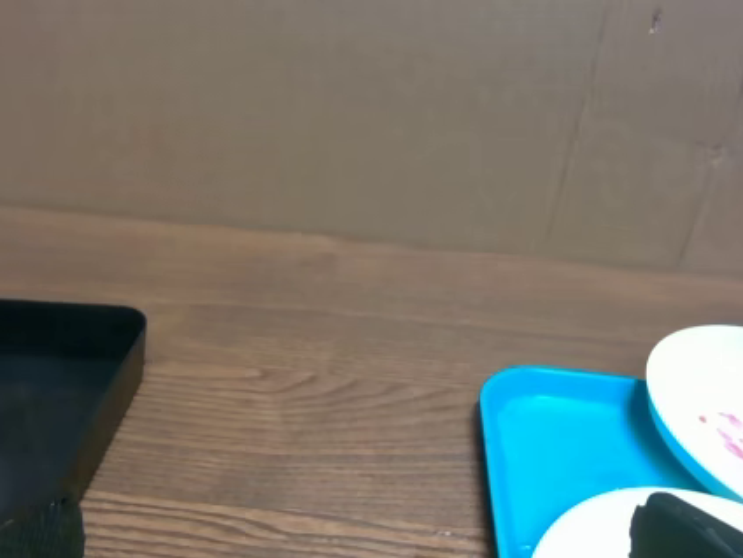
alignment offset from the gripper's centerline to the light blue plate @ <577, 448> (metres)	right: 0.14 and down: 0.16
